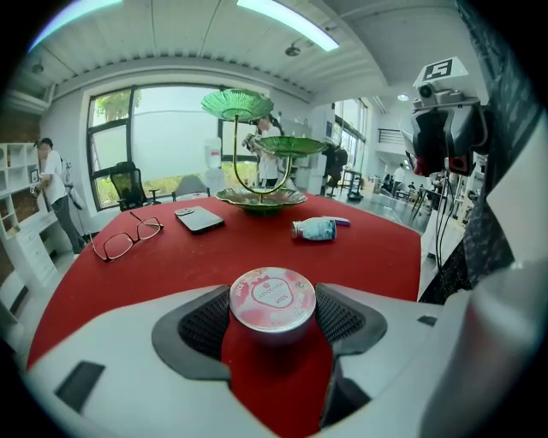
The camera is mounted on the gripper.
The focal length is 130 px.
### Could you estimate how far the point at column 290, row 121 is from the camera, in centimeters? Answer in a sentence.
The camera sees the point at column 290, row 121 at a depth of 217.7 cm.

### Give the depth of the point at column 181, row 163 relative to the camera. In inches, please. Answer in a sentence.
The point at column 181, row 163 has a depth from the camera of 84.7 in.

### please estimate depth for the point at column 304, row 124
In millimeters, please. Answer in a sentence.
Measured from the camera, the point at column 304, row 124 is 2394 mm away.

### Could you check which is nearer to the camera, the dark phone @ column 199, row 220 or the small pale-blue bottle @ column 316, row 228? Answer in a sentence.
Between the dark phone @ column 199, row 220 and the small pale-blue bottle @ column 316, row 228, the one that comes first in depth is the small pale-blue bottle.

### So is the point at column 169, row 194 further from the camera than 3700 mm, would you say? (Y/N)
N

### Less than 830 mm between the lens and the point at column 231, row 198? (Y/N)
Y

